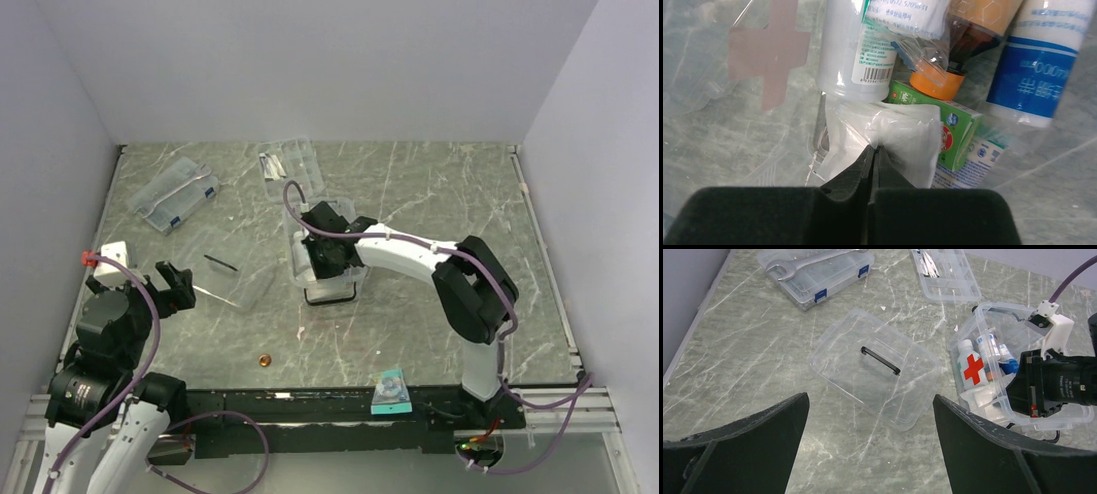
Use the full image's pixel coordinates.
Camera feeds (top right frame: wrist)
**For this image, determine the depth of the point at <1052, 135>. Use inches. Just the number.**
6.2

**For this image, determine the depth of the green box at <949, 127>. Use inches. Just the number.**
4.9

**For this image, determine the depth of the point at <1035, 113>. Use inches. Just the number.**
4.3

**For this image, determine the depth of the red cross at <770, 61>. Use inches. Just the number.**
6.7

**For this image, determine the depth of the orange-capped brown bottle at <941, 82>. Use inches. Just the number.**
4.8

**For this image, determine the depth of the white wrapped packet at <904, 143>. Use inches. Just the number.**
5.1

